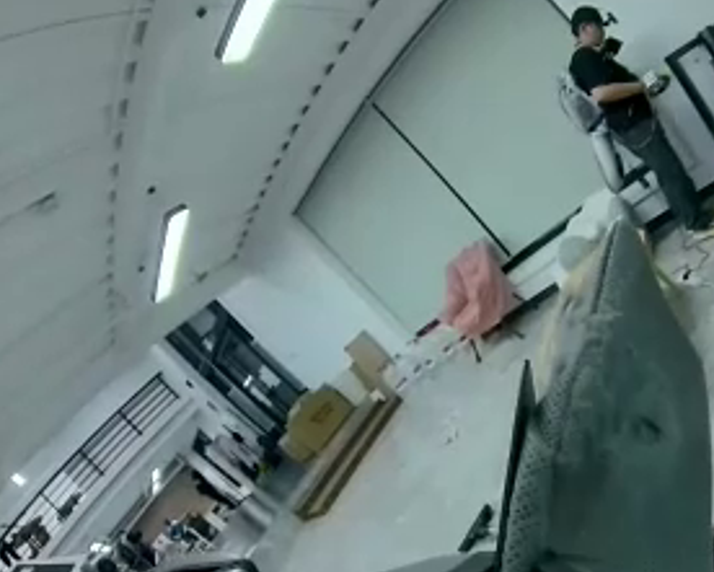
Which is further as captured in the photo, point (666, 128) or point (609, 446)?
point (666, 128)

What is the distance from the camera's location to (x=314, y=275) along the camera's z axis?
520.0 centimetres

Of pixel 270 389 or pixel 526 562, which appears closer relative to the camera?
pixel 526 562

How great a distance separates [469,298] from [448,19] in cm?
245.2

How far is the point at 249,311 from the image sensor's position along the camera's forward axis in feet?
20.84

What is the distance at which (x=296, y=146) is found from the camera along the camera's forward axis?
4316 mm

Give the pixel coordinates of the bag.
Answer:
[614, 399]

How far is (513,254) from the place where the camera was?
368.2 centimetres

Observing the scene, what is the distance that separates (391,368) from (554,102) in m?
3.44

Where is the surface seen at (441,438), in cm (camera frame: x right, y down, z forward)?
(60.3, 117.8, 285.4)

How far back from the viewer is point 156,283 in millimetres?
3548

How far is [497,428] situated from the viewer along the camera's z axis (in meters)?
2.21

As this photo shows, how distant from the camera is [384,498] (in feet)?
9.32

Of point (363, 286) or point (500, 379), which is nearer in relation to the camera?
point (500, 379)

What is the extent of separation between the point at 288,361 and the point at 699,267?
19.114ft

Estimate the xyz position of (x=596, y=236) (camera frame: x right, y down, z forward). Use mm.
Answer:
(1674, -425, 2495)

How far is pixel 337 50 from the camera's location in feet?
11.27

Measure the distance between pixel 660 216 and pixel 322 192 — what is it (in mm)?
3496
